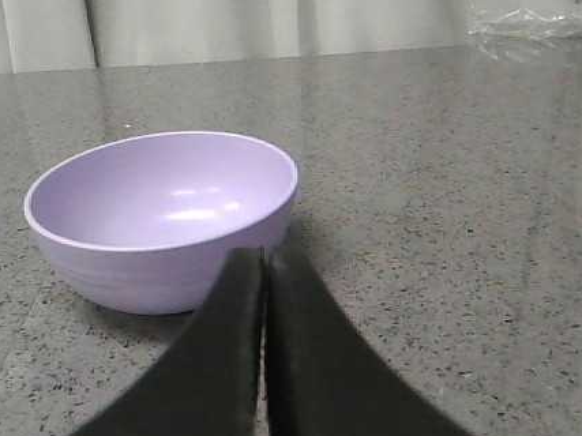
Q1. How far forward along the gripper's pointing direction does the lavender bowl at 139,217 sit relative to the gripper's fingertips, in m?
A1. ~0.239 meters

Q2. Measure the sideways offset of the lavender bowl at 139,217 from the jaws. (Unit: m)
A2. 0.070 meters to the left

